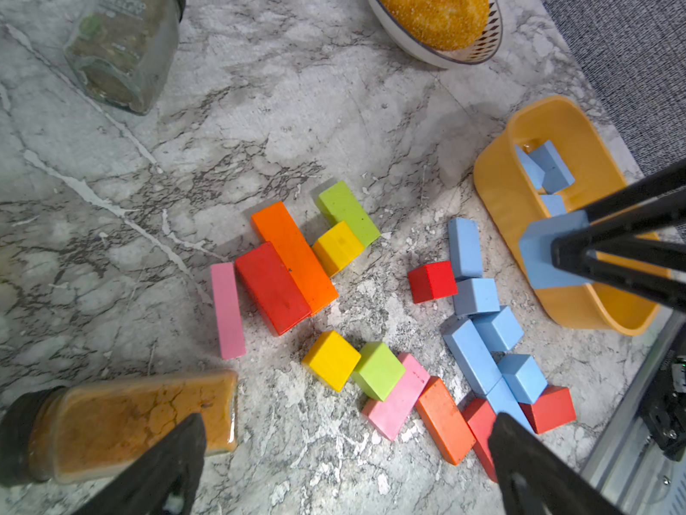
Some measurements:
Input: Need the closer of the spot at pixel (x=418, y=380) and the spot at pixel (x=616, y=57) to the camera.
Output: Closer: the spot at pixel (x=418, y=380)
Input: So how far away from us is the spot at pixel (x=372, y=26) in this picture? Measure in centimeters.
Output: It's roughly 34.2 centimetres from the lens.
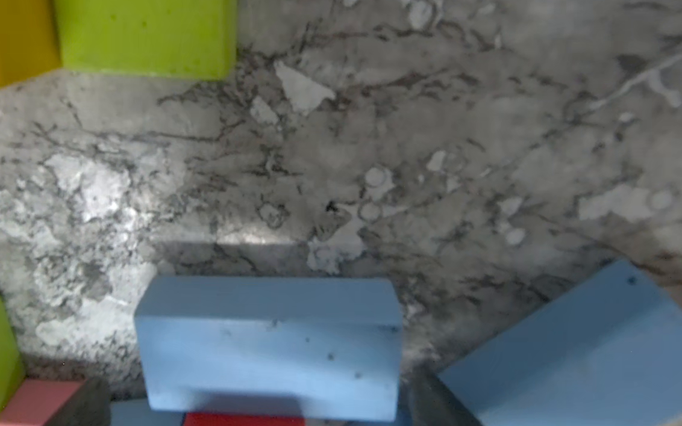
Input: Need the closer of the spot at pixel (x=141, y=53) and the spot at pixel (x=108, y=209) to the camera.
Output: Closer: the spot at pixel (x=141, y=53)
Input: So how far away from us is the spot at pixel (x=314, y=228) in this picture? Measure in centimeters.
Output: It's roughly 9.8 centimetres from the lens.
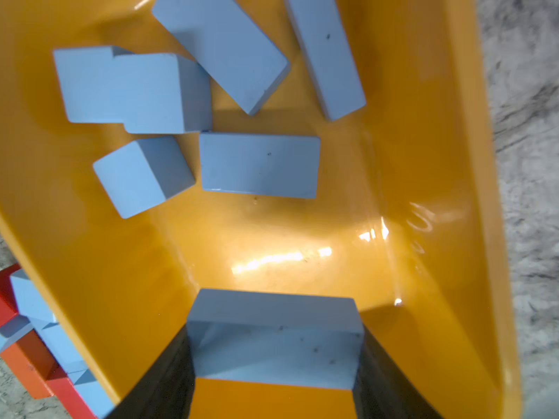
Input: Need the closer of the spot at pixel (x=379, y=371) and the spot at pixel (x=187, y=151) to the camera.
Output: Closer: the spot at pixel (x=379, y=371)
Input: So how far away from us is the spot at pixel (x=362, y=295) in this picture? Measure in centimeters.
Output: It's roughly 14.9 centimetres from the lens.
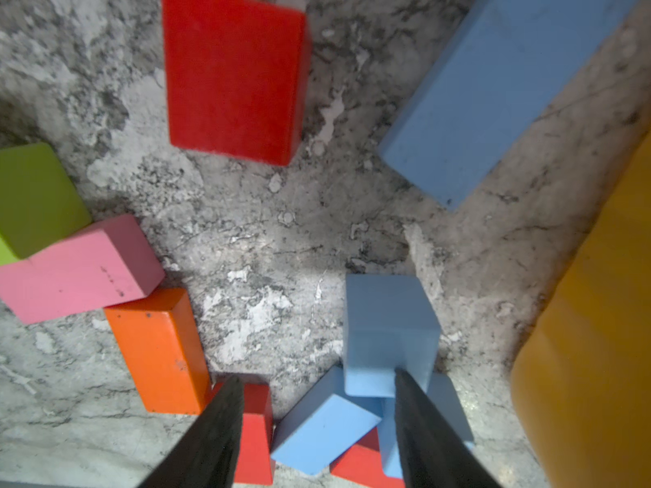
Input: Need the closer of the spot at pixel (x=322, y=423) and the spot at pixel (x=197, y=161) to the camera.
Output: Closer: the spot at pixel (x=197, y=161)
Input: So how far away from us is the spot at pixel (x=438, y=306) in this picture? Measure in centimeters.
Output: It's roughly 11.9 centimetres from the lens.
